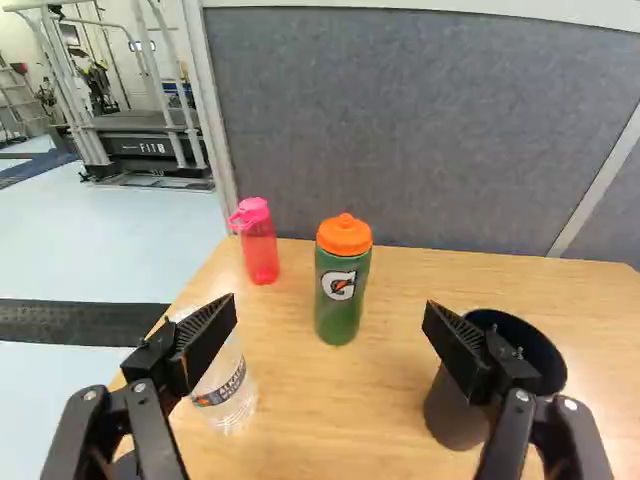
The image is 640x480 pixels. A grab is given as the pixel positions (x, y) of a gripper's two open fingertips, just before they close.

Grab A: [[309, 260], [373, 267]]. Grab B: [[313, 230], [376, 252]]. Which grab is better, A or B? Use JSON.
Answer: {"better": "B", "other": "slips"}

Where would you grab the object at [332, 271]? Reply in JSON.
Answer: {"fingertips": [[310, 233], [378, 250]]}

